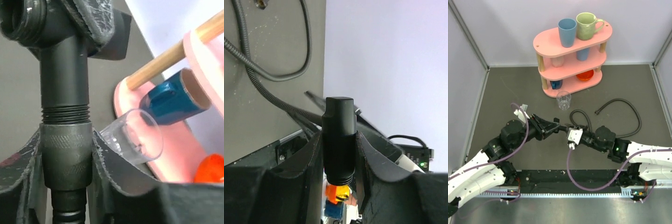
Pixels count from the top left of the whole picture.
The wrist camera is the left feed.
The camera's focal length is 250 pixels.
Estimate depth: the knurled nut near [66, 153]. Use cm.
10.3 centimetres

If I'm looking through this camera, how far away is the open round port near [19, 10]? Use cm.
8.7 centimetres

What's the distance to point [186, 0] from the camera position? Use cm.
70.2 centimetres

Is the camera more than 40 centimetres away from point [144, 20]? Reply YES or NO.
YES

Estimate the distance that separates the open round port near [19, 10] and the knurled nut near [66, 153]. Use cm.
5.9 centimetres

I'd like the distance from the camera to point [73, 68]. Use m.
0.099 metres

